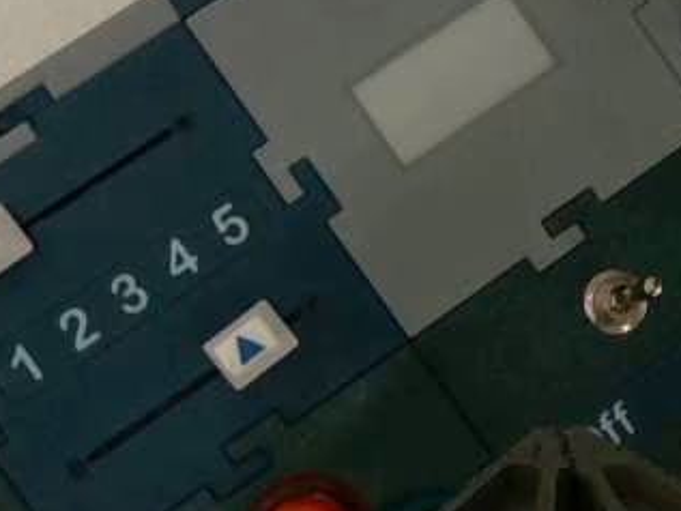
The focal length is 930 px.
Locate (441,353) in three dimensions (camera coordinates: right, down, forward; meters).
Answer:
(0.026, 0.025, 0.235)

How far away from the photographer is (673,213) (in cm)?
23.5

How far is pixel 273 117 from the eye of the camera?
0.792ft

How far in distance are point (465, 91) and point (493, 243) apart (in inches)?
1.58

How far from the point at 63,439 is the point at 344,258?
0.080 metres

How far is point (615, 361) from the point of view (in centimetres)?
23.3

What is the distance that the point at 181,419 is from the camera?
236 millimetres

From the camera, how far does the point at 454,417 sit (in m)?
0.234

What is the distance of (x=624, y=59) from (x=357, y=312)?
9.6 cm

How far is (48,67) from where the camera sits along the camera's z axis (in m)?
0.245

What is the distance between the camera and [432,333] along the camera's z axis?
0.773 feet

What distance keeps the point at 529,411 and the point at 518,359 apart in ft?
0.044

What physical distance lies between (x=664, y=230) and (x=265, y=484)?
0.121m

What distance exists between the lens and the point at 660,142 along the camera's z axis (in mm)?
236

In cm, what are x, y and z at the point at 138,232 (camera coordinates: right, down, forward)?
(-4.8, -0.5, 24.0)

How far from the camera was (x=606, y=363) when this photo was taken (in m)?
0.233

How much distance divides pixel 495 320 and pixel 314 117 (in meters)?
0.069

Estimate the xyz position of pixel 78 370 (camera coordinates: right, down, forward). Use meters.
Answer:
(-0.062, 0.028, 0.238)
